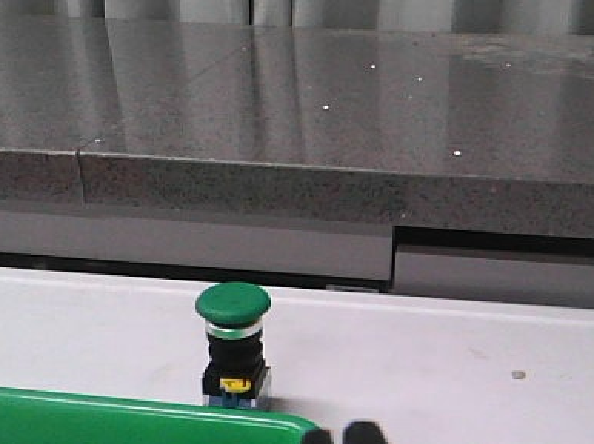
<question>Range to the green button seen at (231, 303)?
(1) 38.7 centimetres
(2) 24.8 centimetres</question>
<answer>(1)</answer>
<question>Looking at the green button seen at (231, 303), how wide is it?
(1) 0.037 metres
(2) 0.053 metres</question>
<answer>(1)</answer>
